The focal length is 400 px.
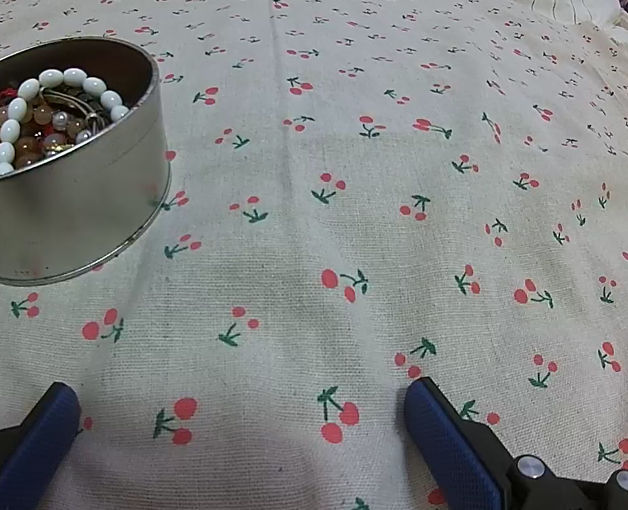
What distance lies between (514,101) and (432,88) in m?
0.06

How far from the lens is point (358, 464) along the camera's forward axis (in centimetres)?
8.6

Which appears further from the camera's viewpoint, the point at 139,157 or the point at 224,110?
the point at 224,110

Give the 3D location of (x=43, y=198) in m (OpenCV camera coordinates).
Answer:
(-0.075, -0.017, 0.092)

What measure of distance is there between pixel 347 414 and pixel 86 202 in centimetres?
9.6

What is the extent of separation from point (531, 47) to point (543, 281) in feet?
0.93

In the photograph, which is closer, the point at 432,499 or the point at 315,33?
the point at 432,499

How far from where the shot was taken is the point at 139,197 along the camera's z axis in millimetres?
123

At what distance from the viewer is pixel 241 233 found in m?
0.12

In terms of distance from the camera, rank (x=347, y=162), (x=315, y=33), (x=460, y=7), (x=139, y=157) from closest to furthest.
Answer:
(x=139, y=157), (x=347, y=162), (x=315, y=33), (x=460, y=7)

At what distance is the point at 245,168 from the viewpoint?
0.14 metres

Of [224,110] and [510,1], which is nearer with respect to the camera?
[224,110]

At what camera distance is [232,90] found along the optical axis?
0.597ft

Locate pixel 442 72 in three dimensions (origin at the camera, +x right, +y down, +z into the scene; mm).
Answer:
(81, -108, 213)

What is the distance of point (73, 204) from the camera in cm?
10.0

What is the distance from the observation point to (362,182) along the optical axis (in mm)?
146

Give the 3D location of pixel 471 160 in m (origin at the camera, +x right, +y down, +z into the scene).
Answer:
(0.070, -0.041, 0.162)

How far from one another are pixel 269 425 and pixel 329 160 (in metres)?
0.10

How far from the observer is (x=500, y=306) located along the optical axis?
0.421 ft

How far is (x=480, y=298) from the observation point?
0.13 meters

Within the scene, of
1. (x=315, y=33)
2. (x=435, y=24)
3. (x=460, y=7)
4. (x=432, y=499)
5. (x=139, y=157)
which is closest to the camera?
(x=432, y=499)

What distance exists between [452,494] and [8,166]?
161mm

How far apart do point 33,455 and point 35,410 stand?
1.3 cm
